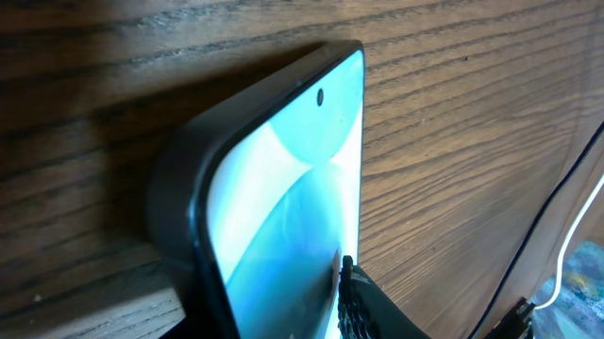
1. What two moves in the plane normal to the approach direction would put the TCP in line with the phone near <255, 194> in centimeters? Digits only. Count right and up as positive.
[-0.9, 4.0]
